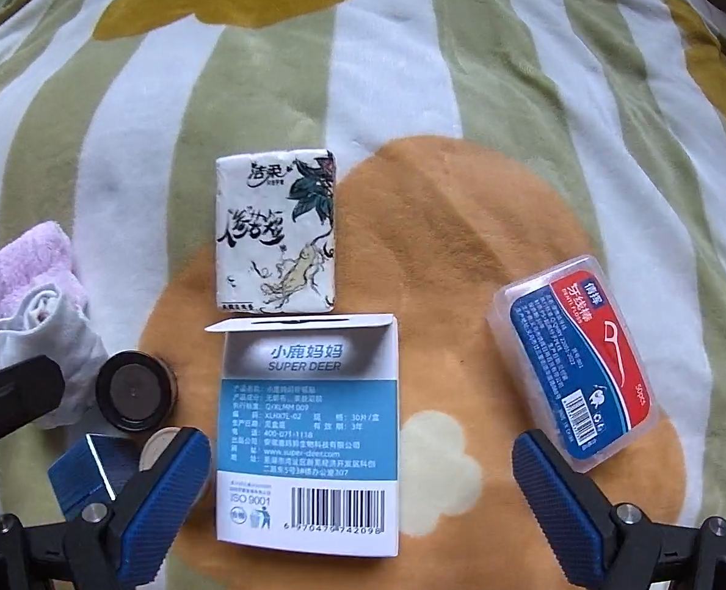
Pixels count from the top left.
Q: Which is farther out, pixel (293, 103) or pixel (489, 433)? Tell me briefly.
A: Pixel (293, 103) sits farther back.
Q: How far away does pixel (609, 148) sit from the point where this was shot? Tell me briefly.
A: Its depth is about 19.8 cm.
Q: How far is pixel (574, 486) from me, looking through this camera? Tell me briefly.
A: 7.6 cm.
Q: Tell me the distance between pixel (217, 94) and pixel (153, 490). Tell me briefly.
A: I get 18.0 cm.
